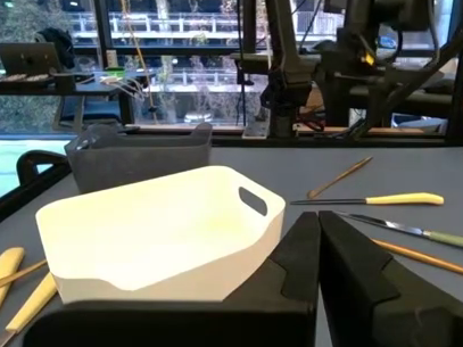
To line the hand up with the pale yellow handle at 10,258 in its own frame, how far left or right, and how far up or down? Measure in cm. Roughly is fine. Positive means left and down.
(+29, +16)
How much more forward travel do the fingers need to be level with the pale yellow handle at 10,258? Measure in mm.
219
